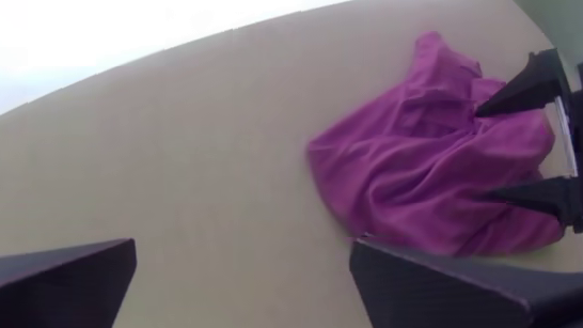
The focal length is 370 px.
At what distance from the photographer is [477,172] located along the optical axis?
1.153ft

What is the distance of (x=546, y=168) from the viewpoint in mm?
443

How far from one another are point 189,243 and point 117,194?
7.8 cm

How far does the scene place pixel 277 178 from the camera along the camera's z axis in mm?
343

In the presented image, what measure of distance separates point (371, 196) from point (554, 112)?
43.7 centimetres

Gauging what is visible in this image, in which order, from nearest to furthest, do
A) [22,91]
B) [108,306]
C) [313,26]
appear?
[108,306] → [313,26] → [22,91]

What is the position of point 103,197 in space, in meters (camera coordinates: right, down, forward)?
(-0.166, 0.030, 0.296)

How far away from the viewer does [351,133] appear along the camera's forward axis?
37.0 centimetres

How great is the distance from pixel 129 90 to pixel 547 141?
1.563 ft

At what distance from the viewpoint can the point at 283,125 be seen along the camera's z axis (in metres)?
0.37

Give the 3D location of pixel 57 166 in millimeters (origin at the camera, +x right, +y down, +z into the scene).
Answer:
(-219, 3, 297)

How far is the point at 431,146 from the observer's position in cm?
38.0

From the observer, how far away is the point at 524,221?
1.191ft

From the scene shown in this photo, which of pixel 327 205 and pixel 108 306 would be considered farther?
pixel 327 205

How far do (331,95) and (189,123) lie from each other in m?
0.16

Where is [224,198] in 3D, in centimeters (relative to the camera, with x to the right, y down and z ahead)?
(-5.9, 3.1, 32.4)

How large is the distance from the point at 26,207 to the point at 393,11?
0.53m

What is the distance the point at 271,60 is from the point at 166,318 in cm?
29.2

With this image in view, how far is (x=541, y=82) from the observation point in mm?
264

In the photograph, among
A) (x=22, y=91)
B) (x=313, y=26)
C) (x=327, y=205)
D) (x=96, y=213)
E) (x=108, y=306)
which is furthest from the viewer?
(x=22, y=91)

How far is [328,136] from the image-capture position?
36.6 centimetres

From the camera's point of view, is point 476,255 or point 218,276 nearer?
point 218,276

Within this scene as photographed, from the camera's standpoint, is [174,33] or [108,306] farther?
[174,33]
